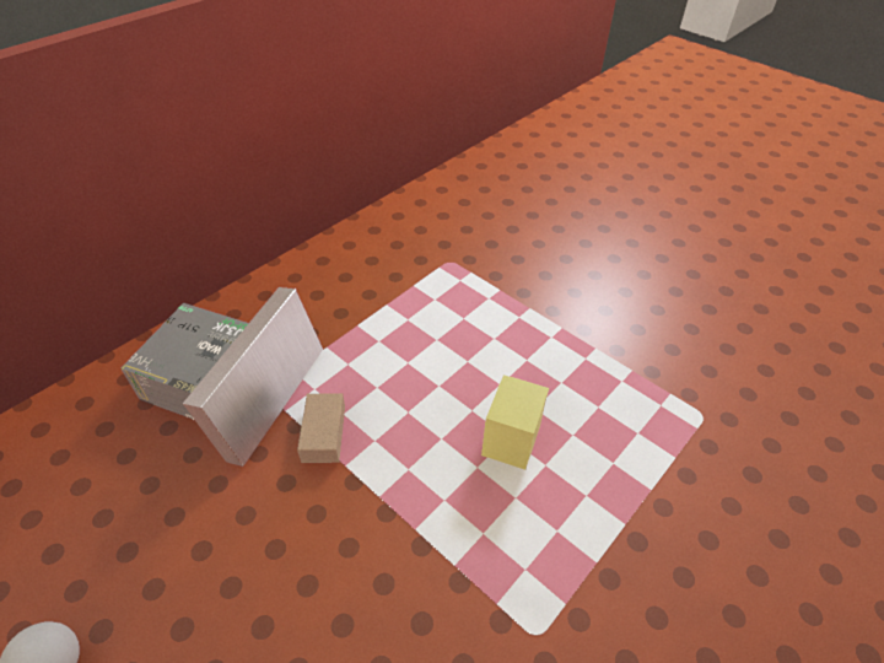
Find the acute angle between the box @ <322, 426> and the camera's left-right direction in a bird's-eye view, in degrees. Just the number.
89
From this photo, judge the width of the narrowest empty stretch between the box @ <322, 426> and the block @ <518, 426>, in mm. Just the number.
128
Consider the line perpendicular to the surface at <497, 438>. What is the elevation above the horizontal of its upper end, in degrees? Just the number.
0
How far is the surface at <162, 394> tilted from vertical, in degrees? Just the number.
0
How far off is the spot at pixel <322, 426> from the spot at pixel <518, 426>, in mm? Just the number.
176
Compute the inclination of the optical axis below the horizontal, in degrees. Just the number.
47
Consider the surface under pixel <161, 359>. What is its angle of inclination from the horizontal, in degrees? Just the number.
0
